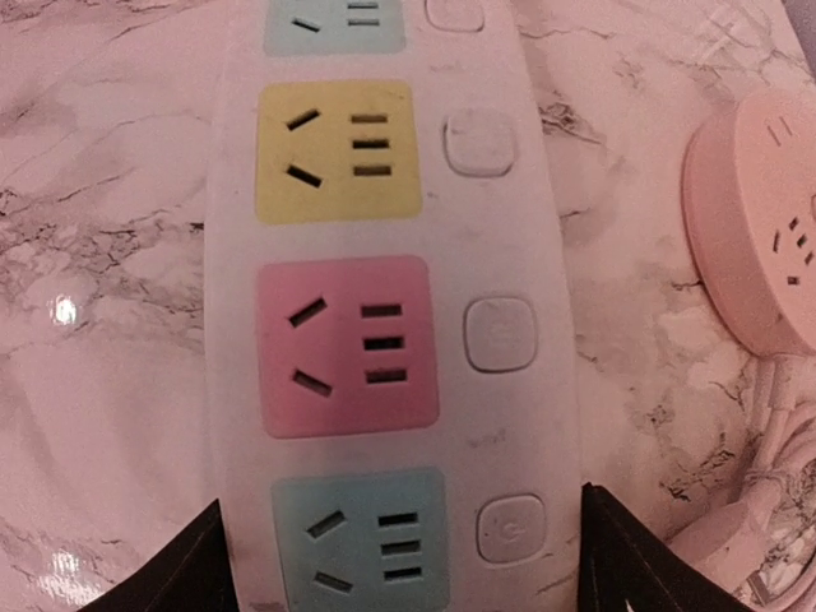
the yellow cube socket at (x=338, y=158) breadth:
0.034 m
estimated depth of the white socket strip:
0.084 m
